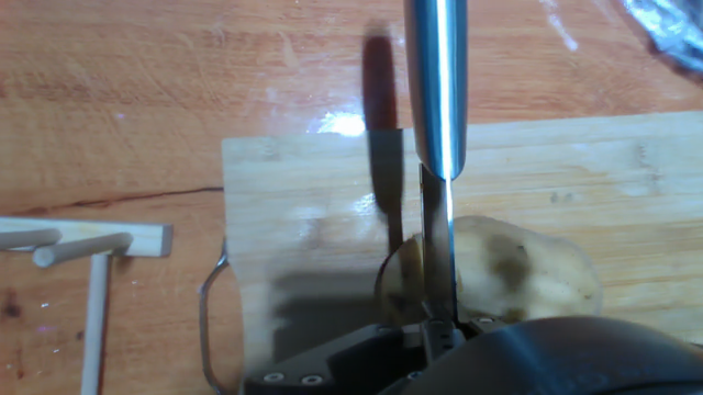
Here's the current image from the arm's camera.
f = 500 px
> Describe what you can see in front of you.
My gripper is at the bottom of the view, by a knife with a shiny metal handle whose blade is at a pale, rounded item that looks like a potato. The item is on a light wooden board on a reddish-brown wooden table. A small structure of wooden pegs is on the left, and some shiny crinkled plastic is in the top right corner.
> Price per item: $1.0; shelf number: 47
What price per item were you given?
$1.0
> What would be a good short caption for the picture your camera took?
Robot cutting food on a board
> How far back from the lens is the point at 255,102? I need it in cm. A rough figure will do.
Around 33 cm
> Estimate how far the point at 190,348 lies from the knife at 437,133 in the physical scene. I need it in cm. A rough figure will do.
Around 23 cm
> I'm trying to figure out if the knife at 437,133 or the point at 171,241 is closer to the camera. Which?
The knife at 437,133
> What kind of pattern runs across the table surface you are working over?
Wood grain
